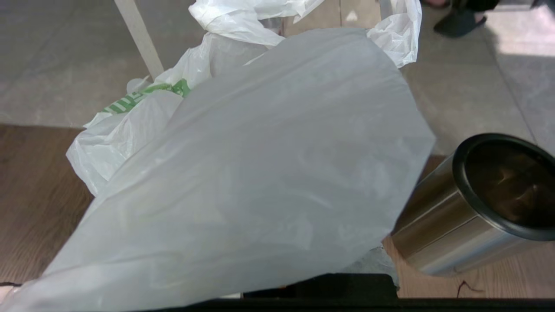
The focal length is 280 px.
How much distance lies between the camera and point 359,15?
1256 millimetres

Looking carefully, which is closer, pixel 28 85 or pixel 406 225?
pixel 406 225

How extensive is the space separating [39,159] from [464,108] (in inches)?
54.64

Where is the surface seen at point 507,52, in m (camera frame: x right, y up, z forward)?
(0.950, 0.434, 1.147)

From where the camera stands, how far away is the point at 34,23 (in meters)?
1.22

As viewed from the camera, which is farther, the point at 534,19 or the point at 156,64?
the point at 534,19

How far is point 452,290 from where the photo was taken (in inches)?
27.07

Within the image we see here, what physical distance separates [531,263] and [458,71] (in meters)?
0.70

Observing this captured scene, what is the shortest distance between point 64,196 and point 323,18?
1.17 m

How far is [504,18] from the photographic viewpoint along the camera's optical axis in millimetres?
1283

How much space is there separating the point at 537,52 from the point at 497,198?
3.374 ft

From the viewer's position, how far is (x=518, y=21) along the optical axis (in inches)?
50.12

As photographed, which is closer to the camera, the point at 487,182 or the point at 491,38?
the point at 487,182

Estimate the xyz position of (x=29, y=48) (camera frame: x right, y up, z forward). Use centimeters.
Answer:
(-99.8, 44.0, 112.4)

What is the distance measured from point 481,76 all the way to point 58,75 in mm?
1602

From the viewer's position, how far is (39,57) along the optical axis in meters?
1.09

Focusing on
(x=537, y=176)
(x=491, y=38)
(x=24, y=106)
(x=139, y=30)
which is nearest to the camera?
(x=537, y=176)

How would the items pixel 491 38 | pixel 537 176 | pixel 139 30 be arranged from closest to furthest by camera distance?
pixel 537 176 → pixel 139 30 → pixel 491 38

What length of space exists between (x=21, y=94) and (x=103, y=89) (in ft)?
0.92

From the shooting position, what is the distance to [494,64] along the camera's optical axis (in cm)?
110.3

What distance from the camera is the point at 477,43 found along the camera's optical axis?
1179 millimetres

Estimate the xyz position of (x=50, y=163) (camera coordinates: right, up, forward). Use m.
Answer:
(-0.685, -0.017, 0.839)

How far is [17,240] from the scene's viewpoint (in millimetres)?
720
